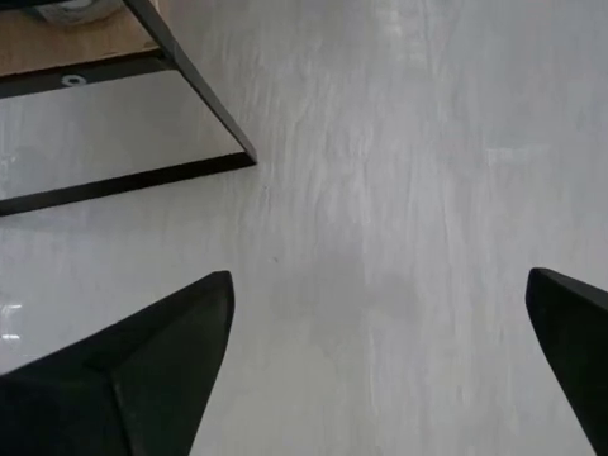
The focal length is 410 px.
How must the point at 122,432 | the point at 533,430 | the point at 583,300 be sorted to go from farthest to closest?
the point at 533,430 > the point at 583,300 > the point at 122,432

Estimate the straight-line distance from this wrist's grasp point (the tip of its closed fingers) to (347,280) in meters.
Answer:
0.163

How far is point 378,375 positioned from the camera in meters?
0.261

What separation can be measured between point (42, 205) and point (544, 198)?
339mm

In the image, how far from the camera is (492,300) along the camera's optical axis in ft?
0.851

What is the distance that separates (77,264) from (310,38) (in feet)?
0.723

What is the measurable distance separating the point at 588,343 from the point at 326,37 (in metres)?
0.265

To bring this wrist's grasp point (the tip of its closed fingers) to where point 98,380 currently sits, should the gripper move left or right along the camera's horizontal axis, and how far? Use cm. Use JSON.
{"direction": "left", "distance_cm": 4.9}

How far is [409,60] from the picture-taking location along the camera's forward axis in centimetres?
28.1

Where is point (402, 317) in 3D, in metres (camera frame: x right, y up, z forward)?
(0.065, -0.059, 0.264)

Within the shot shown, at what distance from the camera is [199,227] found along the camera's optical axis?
0.282 m

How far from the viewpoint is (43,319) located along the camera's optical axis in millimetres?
284

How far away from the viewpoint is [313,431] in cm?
26.1

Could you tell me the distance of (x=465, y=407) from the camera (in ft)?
0.834

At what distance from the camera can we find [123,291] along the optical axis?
0.923 feet

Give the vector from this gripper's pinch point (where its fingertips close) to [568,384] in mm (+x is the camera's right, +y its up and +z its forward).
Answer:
(39, -17, -21)

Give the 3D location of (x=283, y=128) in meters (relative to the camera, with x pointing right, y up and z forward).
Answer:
(-0.013, 0.068, 0.284)

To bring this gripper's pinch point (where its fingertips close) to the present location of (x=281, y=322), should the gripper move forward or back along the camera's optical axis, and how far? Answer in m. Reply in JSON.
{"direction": "forward", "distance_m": 0.163}

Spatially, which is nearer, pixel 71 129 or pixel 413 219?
pixel 413 219

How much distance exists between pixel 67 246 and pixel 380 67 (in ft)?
0.801

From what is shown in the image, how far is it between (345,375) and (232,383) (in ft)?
0.239

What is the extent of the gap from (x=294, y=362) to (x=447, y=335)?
10.2cm

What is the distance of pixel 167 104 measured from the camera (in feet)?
0.959

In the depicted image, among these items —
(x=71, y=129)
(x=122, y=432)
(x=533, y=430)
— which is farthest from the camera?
(x=71, y=129)

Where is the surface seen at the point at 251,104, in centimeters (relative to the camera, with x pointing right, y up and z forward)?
(-3.5, 8.5, 28.7)

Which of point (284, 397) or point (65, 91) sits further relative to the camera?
point (65, 91)

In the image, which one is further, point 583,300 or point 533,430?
point 533,430
